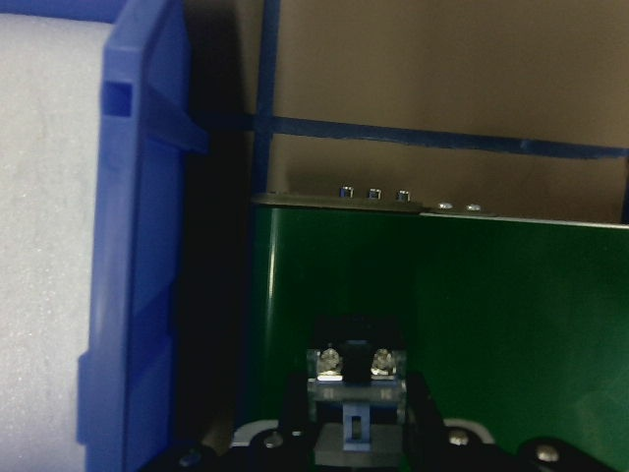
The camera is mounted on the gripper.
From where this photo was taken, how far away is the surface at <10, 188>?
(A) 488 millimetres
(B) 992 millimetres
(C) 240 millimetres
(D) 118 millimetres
C
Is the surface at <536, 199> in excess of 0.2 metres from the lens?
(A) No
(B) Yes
B
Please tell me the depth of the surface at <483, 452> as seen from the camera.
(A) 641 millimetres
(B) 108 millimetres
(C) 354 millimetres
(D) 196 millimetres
B
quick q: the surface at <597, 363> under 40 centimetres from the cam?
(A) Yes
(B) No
A
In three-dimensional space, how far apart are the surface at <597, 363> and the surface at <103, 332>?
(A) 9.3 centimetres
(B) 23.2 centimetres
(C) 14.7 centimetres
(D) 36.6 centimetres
B
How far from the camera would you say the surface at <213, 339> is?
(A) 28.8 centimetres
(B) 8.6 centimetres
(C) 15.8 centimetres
A
